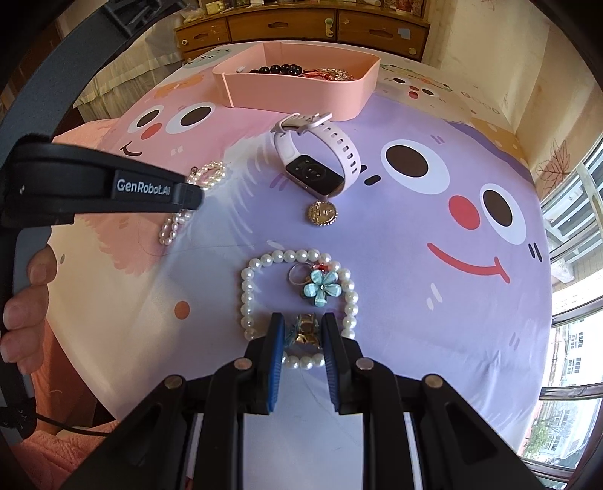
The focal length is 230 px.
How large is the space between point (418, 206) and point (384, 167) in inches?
1.75

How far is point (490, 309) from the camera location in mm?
124

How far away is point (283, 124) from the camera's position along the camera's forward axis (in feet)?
0.42

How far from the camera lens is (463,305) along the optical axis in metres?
0.13

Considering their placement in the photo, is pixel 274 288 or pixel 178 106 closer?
pixel 274 288

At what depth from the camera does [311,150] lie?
0.599ft

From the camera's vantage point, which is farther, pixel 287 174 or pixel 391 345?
pixel 287 174

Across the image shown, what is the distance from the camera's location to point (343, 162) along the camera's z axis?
0.394 ft

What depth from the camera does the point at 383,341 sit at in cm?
12.5

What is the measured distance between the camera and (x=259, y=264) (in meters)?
0.14

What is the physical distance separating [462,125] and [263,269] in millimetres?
293

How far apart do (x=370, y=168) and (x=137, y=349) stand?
23.0cm

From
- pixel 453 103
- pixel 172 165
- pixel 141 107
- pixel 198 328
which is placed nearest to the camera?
pixel 198 328

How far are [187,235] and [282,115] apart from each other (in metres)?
0.16

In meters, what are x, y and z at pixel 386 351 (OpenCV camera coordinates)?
(0.050, 0.054, 0.123)

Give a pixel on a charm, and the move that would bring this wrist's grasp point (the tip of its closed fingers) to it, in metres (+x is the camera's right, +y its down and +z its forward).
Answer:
(306, 329), offset (0.001, 0.003, -0.002)

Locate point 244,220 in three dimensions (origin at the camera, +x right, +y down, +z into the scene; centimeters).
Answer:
(-4.2, -2.8, 16.0)

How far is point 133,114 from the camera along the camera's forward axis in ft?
0.86

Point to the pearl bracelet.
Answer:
(298, 255)
